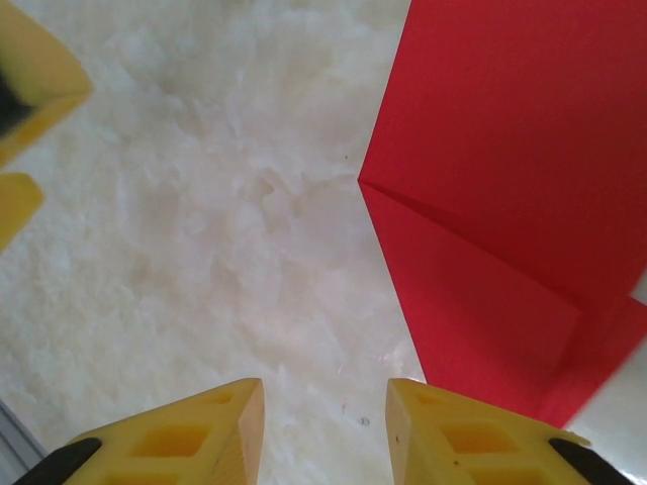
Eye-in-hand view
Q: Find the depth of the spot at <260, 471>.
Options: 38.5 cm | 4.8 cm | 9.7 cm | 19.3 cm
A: 19.3 cm
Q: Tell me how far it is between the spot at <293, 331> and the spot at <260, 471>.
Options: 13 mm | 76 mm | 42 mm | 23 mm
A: 76 mm
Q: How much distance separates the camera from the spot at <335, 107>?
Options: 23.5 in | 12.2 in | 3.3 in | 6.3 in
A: 6.3 in
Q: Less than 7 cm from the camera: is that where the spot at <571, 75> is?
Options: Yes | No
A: No
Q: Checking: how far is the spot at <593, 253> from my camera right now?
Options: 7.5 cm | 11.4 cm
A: 11.4 cm
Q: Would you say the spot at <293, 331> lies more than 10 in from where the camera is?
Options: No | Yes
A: No
